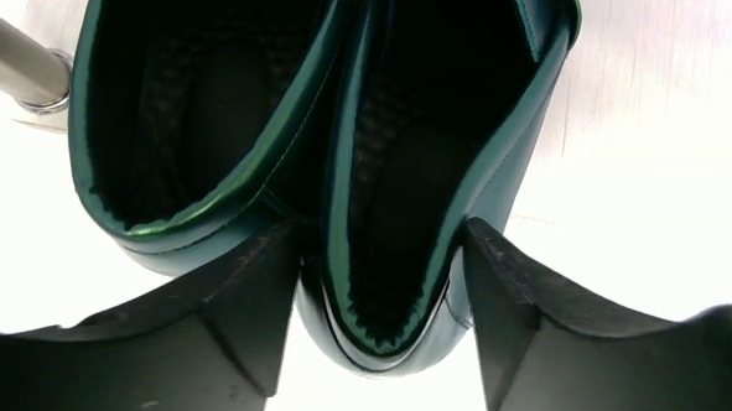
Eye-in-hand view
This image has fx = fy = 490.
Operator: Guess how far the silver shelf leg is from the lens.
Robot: 19 centimeters.
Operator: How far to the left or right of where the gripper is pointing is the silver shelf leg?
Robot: 14 centimeters left.
